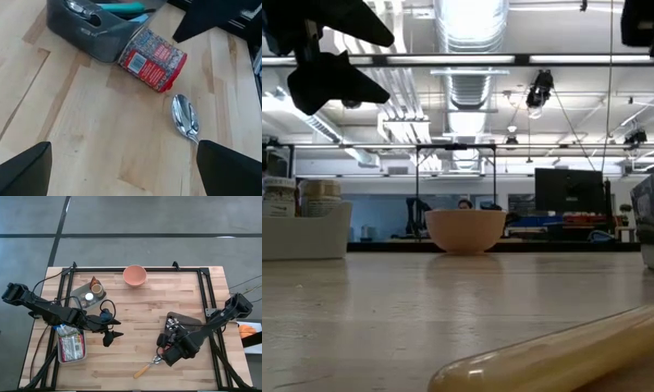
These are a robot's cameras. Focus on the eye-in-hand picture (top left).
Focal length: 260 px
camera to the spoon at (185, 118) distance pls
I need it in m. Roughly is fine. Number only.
0.36
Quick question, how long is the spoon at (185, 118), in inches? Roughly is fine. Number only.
3
